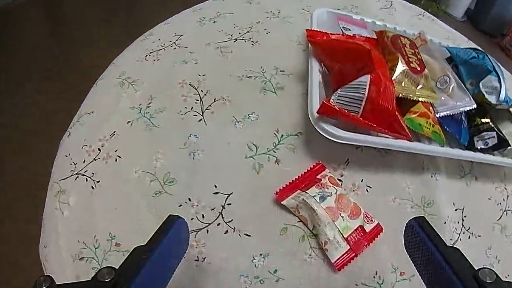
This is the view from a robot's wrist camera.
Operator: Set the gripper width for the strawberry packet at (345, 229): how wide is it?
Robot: 3.5 centimetres, roughly.
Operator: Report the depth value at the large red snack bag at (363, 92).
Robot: It's roughly 17.3 centimetres from the lens.
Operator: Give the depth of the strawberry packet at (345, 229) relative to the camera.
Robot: 16.4 centimetres or so.
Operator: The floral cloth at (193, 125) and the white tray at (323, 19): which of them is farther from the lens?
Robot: Looks like the white tray.
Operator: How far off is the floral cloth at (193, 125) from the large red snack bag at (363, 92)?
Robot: Around 13.7 centimetres.
